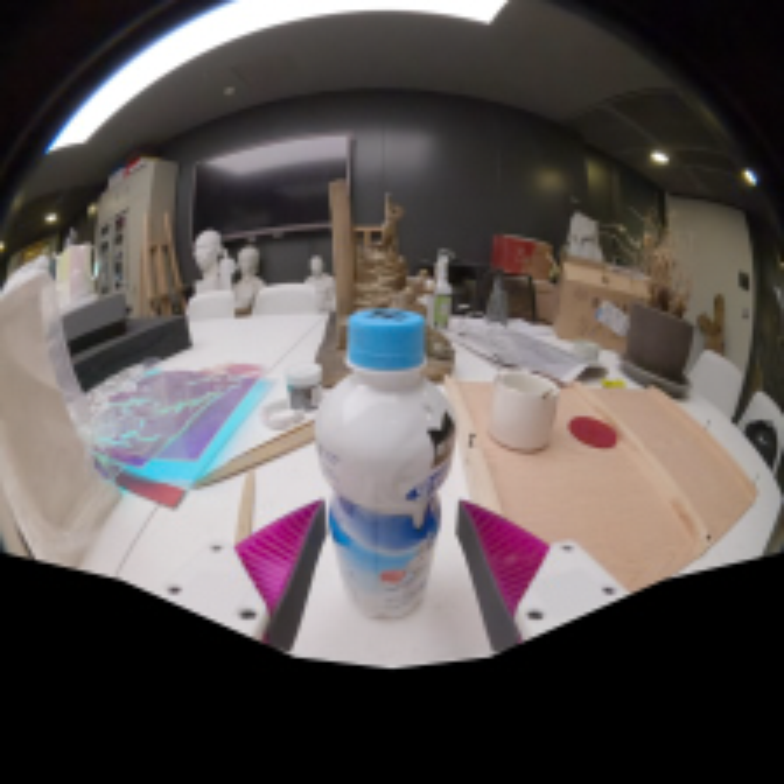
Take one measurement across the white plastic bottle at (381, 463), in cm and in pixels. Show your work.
True size ≈ 4.8 cm
Edge pixels: (320, 463), (449, 463)
Apparent size = 449 - 320 = 129 px
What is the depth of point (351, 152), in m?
1.932
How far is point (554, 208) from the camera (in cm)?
221.1
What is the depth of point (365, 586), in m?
0.148
